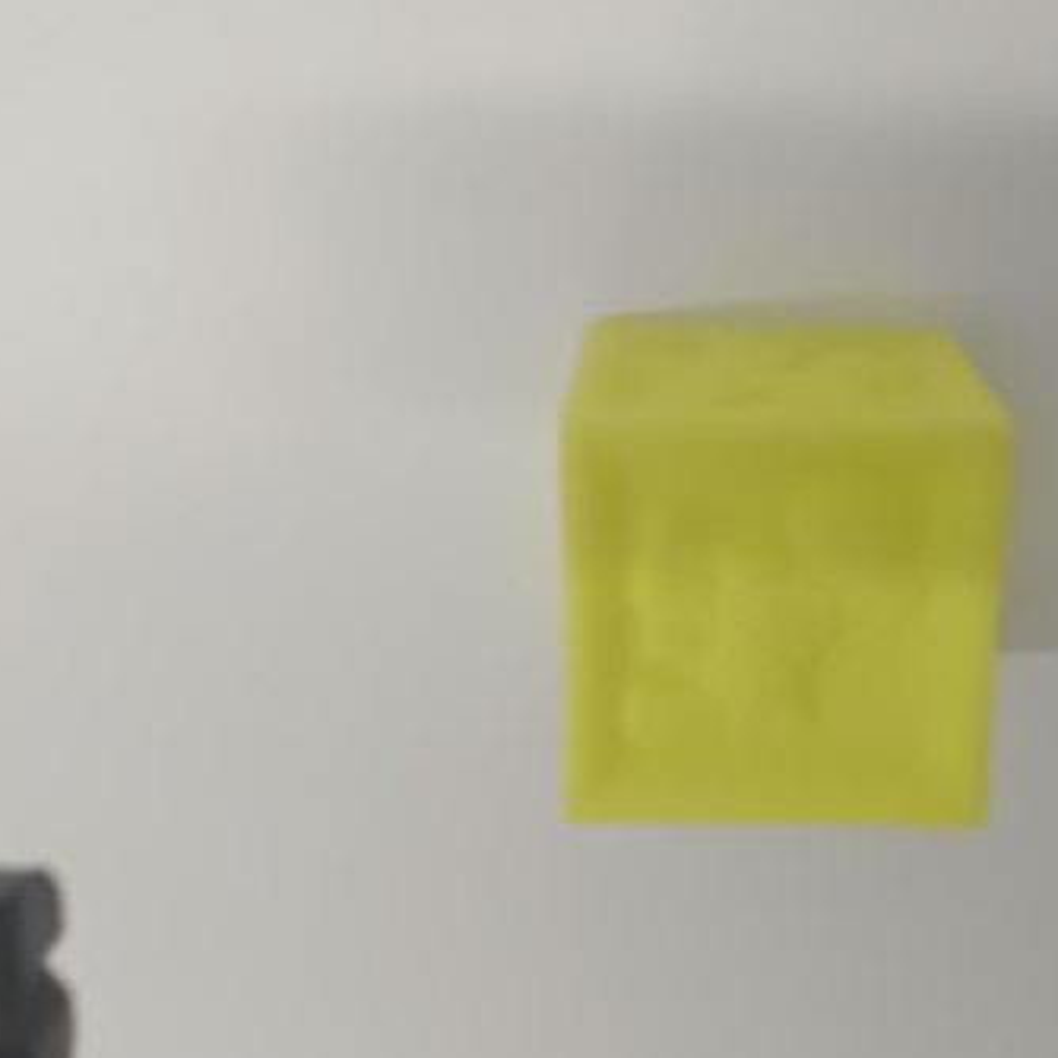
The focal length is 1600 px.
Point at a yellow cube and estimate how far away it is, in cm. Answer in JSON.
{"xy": [780, 574], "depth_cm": 19.5}
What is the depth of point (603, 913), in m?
0.265
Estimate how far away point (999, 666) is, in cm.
25.2
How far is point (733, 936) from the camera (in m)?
0.266
